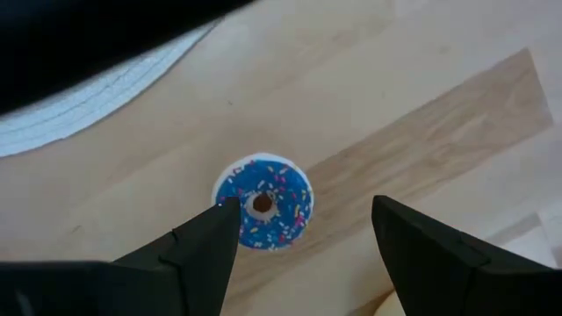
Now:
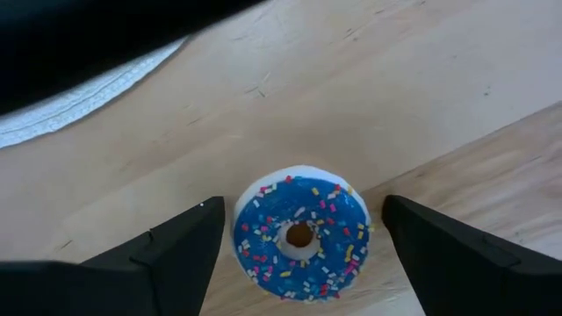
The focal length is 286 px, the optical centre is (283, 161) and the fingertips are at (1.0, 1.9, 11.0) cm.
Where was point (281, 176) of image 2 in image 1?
[247, 161]
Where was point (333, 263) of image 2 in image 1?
[286, 219]
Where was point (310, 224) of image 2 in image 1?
[269, 194]
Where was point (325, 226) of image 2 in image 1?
[279, 193]
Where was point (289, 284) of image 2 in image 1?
[256, 237]
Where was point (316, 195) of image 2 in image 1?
[271, 171]
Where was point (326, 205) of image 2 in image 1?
[278, 178]
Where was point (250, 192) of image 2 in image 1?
[226, 173]
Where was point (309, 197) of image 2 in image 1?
[267, 173]
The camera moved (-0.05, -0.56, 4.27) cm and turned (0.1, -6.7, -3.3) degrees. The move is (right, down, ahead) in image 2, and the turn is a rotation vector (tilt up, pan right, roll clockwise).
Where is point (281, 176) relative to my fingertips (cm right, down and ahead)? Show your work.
In image 1: (247, 161)
Lens distortion: small
Without the rotation = (247, 161) rotated by (-0.1, 6.7, 3.3) degrees = (281, 160)
Parallax in y = 160 - 176 = -16 px
Pixels from centre = 160 - 161 = -1 px
Depth = (focal length × move down - pixels from centre × move ahead) / parallax = (286 × (-0.56) - (-1) × 4.27) / (-16) = (-160.16 - (-4.27)) / (-16) = -155.89 / (-16) = 9.7 cm
Right of the camera = (x - centre x) × depth / focal length = (281 - 283) × 9.7 / 286 = -0.1 cm
Down from the camera = (y - centre y) × depth / focal length = (176 - 161) × 9.7 / 286 = 0.5 cm
Offset = (right, down, depth) - fingertips = (-0.1, 0.5, 9.7) - (1.0, 1.9, 11.0) = (-1.1, -1.4, -1.3) cm
Between the fingers? maybe
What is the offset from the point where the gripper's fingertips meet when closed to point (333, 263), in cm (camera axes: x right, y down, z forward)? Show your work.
In image 1: (286, 219)
Lens distortion: small
Without the rotation = (286, 219) rotated by (-0.1, 6.7, 3.3) degrees = (316, 221)
Parallax in y = 221 - 263 = -42 px
Pixels from centre = 221 - 161 = 60 px
Depth = (focal length × move down - pixels from centre × move ahead) / parallax = (286 × (-0.56) - 60 × 4.27) / (-42) = (-160.16 - 256.2) / (-42) = -416.36 / (-42) = 9.9 cm
Right of the camera = (x - centre x) × depth / focal length = (333 - 283) × 9.9 / 286 = 1.7 cm
Down from the camera = (y - centre y) × depth / focal length = (263 - 161) × 9.9 / 286 = 3.5 cm
Offset = (right, down, depth) - fingertips = (1.7, 3.5, 9.9) - (1.0, 1.9, 11.0) = (0.7, 1.6, -1.1) cm
Between the fingers? maybe
